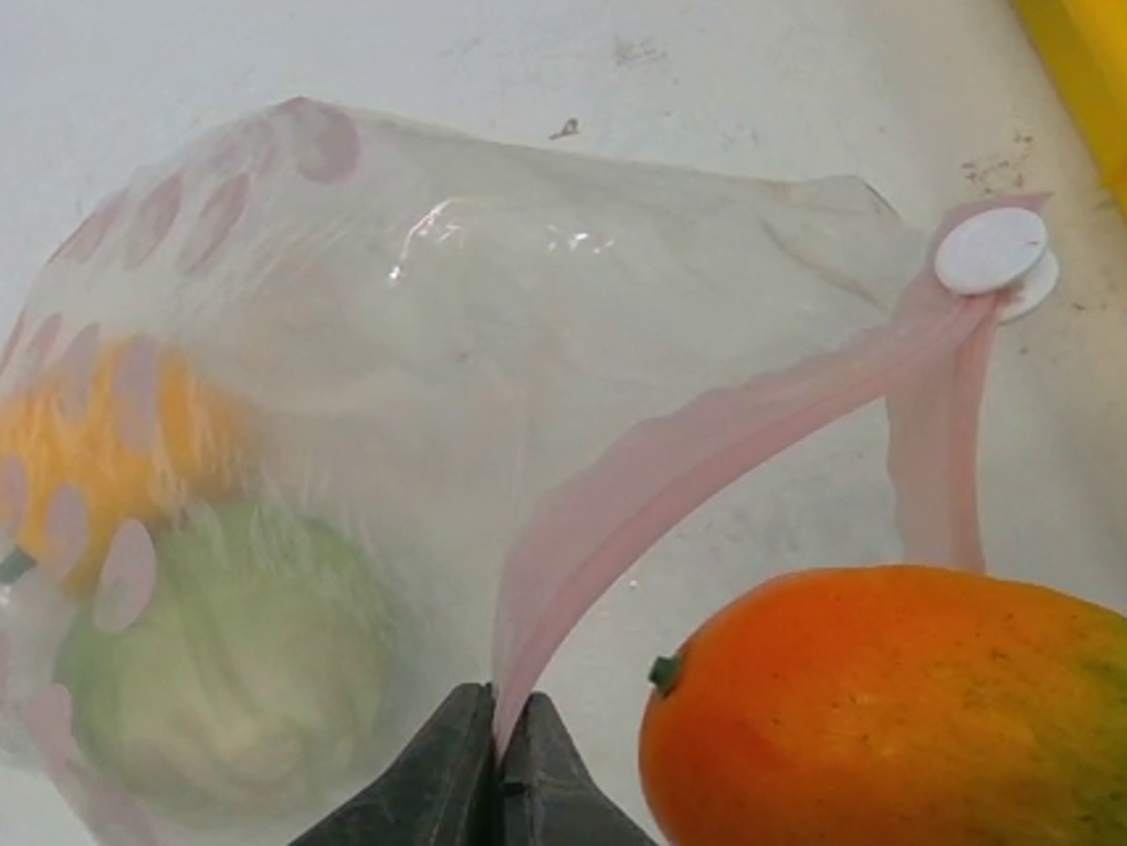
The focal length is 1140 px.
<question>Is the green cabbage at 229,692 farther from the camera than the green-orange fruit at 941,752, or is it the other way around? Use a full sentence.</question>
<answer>As for the green cabbage at 229,692 and the green-orange fruit at 941,752, the farther away is the green cabbage.</answer>
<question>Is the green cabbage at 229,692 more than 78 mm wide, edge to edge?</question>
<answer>Yes</answer>
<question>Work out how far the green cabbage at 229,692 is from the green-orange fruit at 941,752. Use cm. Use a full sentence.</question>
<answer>The straight-line distance between the green cabbage at 229,692 and the green-orange fruit at 941,752 is 28.1 cm.</answer>
